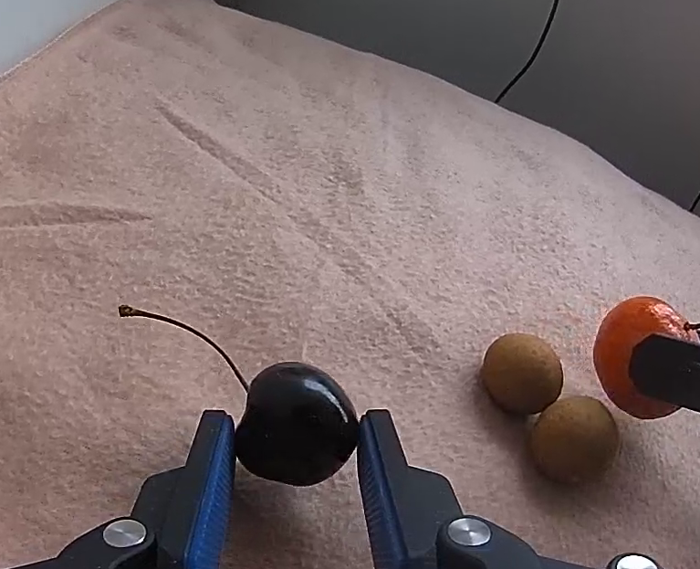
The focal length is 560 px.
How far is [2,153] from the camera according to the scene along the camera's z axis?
0.540ft

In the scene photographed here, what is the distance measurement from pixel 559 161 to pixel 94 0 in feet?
0.884

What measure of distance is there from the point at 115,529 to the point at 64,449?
47 millimetres

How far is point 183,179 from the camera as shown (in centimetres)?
19.0

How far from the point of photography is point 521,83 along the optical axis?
1.459ft

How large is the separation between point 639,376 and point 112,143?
0.638 ft

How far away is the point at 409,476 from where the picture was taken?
3.81 inches

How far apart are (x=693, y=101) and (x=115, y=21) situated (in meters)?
0.473

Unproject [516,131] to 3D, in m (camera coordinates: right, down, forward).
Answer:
(0.098, -0.088, 0.311)

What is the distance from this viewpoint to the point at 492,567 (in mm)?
72

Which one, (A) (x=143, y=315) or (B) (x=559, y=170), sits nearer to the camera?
(A) (x=143, y=315)

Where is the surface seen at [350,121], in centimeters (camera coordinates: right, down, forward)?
(0.1, -7.6, 25.6)

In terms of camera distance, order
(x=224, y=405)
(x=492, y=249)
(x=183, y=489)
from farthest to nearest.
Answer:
(x=492, y=249) > (x=224, y=405) > (x=183, y=489)

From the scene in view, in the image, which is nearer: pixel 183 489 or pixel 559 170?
pixel 183 489

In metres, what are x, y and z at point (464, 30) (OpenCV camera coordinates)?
(0.098, -0.208, 0.424)

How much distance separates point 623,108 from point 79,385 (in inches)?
18.98

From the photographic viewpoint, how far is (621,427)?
0.611 feet

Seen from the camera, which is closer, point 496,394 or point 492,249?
point 496,394

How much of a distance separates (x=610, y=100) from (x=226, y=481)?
46.8cm

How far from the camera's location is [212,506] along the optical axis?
8.9cm

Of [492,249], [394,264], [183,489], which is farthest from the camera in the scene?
[492,249]

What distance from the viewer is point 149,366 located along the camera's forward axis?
0.138 m

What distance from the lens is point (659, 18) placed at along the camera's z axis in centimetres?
38.5
